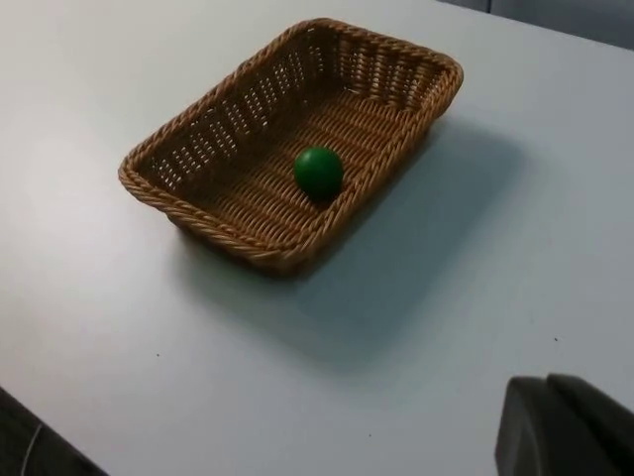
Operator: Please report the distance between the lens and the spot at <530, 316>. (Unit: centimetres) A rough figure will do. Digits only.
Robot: 47
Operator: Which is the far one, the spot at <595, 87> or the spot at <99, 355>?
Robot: spot at <595, 87>
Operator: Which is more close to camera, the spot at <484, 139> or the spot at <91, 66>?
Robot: spot at <484, 139>
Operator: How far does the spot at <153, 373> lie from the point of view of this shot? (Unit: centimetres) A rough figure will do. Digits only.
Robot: 45
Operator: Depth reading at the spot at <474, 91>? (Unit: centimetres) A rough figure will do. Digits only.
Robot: 67
